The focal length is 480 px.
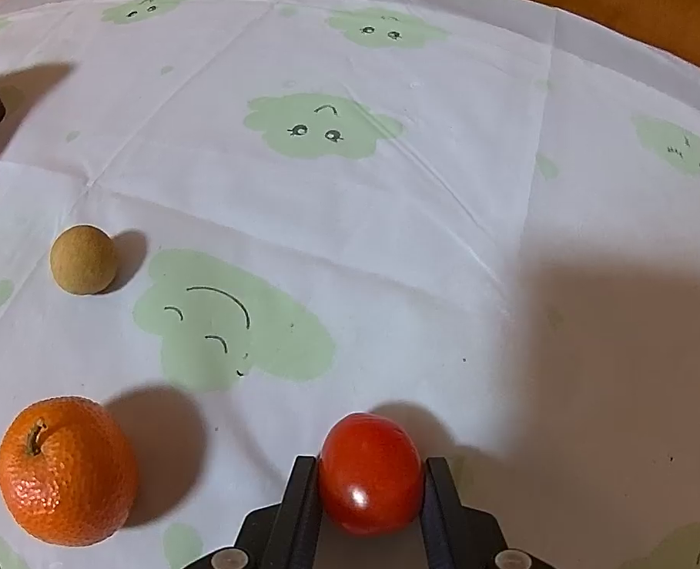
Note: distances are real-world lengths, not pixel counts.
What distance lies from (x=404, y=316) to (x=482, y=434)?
4.4 cm

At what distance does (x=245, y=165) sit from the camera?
182 mm

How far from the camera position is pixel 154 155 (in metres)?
0.186

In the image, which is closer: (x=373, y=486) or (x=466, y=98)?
(x=373, y=486)

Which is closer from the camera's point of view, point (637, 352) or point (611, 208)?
point (637, 352)

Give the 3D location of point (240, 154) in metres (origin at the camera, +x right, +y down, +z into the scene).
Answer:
(-0.044, -0.054, 0.185)

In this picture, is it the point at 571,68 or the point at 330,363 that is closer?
the point at 330,363

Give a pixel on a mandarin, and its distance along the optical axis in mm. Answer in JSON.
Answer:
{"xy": [66, 471], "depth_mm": 89}

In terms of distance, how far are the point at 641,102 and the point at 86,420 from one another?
29.6 centimetres

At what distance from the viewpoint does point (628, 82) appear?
0.230 meters

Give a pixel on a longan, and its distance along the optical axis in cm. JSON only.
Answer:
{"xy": [83, 259], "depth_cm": 13.9}

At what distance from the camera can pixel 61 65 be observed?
234mm

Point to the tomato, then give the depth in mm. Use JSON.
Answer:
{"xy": [371, 483], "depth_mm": 102}

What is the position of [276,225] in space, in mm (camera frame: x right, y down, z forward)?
(-26, -21, 166)

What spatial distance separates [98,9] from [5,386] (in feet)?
0.957

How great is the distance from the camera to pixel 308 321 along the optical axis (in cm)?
14.6

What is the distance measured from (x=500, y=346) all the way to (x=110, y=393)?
12.4cm

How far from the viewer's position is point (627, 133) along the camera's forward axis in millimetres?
203

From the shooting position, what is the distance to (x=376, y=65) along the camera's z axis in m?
0.220

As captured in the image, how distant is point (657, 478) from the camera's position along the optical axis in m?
0.119
